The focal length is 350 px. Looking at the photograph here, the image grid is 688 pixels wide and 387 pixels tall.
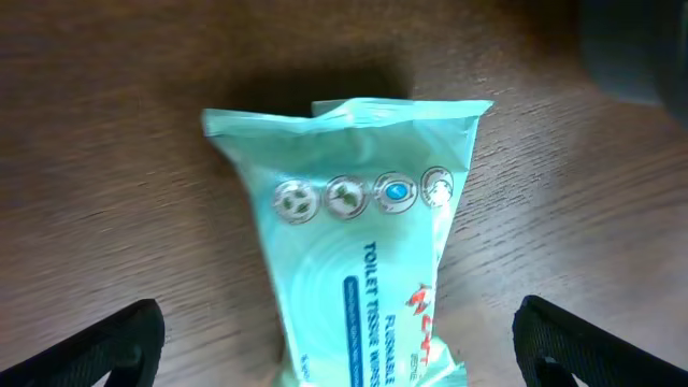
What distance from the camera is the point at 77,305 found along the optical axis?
0.419ft

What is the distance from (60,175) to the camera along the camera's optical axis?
11.3cm

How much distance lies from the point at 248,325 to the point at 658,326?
24.1 cm

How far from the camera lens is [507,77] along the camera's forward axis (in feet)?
0.44

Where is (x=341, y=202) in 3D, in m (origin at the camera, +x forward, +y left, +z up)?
(0.106, 0.001, -0.002)

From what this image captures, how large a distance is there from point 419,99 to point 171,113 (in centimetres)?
8.7

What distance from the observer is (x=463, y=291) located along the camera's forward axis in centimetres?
16.6

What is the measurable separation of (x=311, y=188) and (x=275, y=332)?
0.262ft

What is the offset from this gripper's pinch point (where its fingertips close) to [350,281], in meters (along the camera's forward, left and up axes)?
(0.018, -0.003, 0.006)

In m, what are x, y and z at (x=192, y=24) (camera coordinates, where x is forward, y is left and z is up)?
(0.107, 0.047, 0.053)

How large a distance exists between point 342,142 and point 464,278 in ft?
0.32

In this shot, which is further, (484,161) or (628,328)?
(628,328)

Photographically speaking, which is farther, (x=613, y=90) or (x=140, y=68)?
(x=613, y=90)

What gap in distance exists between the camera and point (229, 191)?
0.415ft

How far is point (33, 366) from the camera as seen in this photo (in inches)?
2.50

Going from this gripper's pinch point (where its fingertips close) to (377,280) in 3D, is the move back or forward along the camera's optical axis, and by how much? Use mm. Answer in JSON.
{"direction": "forward", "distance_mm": 20}

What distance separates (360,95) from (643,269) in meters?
0.19

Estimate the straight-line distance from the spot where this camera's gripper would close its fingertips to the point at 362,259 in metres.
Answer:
0.02

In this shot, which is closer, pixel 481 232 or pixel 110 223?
pixel 110 223

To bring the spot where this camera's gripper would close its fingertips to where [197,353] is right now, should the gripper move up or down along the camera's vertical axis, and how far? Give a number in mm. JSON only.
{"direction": "down", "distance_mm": 33}

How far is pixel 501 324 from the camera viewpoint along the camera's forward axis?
0.18 meters

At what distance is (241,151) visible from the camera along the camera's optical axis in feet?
0.34

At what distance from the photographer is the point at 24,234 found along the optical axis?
0.12m

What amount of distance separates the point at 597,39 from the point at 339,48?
0.10m

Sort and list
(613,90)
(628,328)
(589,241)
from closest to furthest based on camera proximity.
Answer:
(613,90) → (589,241) → (628,328)

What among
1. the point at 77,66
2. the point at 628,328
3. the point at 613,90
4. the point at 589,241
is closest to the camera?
the point at 77,66

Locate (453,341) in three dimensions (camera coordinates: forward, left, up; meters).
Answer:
(0.176, -0.055, -0.074)
